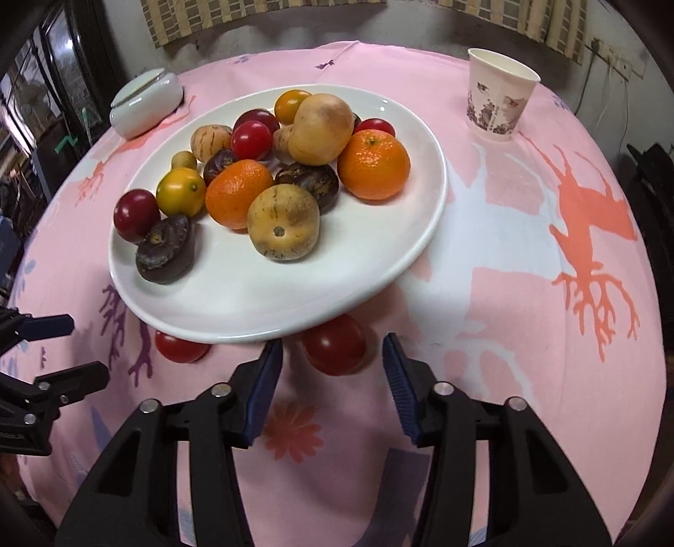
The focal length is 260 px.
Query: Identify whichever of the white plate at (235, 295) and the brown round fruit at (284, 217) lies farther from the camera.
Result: Probably the white plate.
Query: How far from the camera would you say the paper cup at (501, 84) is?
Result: Somewhere near 14cm.
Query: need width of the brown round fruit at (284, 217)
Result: Maybe 4cm.
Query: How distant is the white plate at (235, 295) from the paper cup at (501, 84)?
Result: 26cm or so.
